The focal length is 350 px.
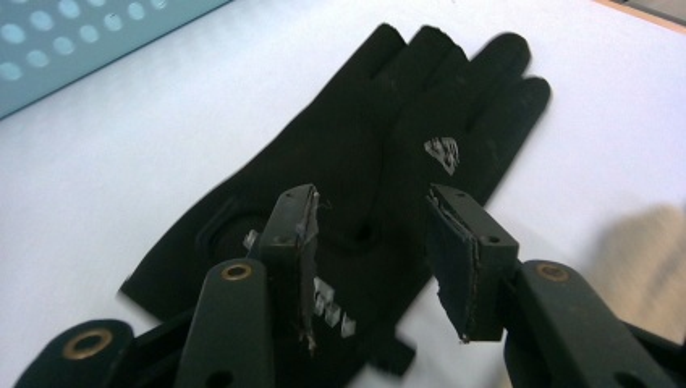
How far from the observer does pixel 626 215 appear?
0.147 meters

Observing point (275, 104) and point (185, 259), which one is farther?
point (275, 104)

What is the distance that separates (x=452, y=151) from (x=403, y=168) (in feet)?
0.084

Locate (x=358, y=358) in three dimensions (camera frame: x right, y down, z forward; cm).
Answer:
(0.5, 5.0, 10.7)

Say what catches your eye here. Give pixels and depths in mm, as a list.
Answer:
- glove (364, 162): 166 mm

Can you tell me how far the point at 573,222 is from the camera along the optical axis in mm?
147

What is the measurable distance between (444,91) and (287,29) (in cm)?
11.2

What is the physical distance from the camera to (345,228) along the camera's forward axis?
144mm

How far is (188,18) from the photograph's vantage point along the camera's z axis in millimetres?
234

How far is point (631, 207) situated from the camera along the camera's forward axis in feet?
0.488

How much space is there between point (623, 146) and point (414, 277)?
124 millimetres

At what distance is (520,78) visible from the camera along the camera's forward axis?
0.191m

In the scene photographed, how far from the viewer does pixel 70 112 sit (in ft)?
0.667

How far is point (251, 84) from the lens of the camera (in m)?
0.203

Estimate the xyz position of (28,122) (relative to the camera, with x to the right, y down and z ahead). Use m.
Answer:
(-0.181, -0.041, 0.202)

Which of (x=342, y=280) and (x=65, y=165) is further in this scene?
(x=65, y=165)

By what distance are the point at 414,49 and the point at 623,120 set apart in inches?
4.42

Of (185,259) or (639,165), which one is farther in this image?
(639,165)
